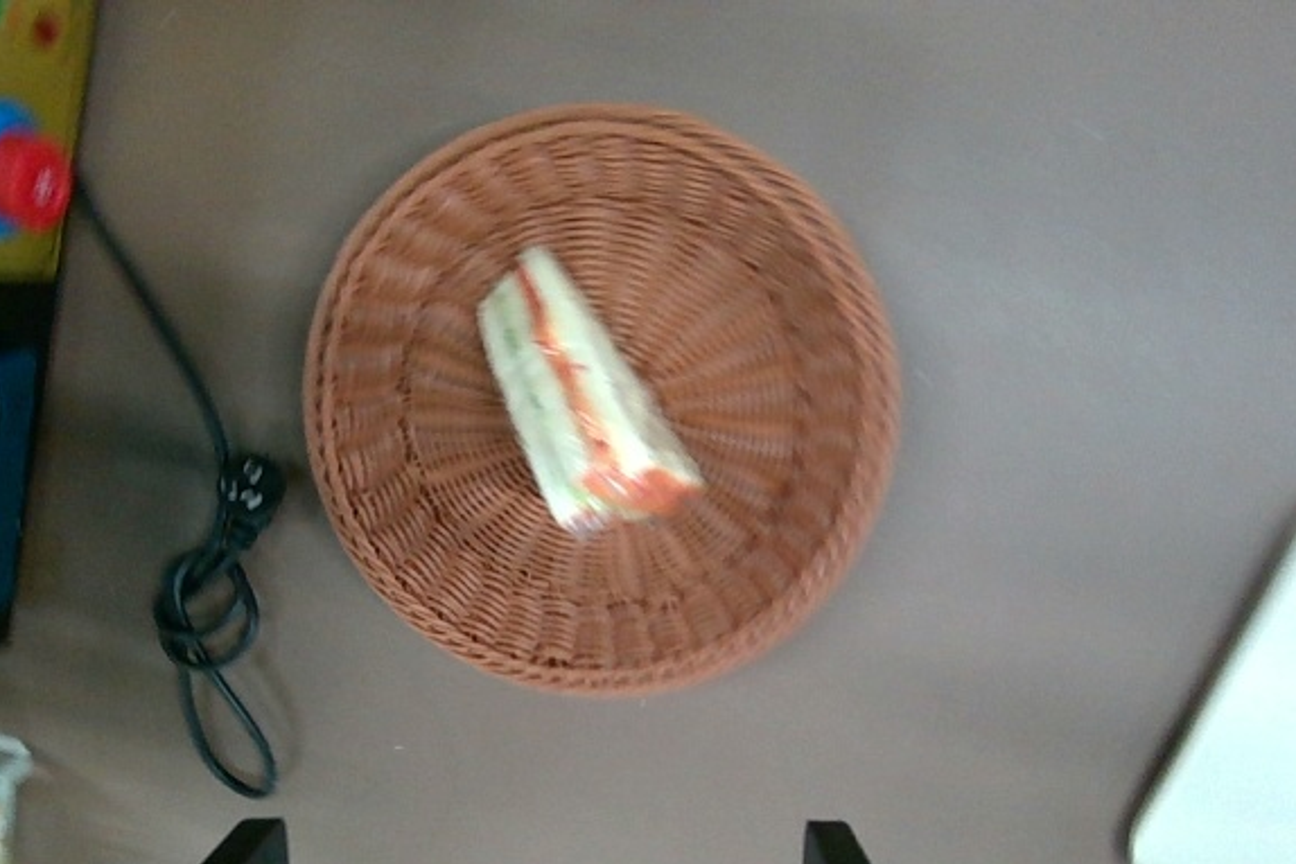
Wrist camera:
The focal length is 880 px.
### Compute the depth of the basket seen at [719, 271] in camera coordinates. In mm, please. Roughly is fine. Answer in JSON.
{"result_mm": 445}

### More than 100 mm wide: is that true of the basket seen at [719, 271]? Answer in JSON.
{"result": true}

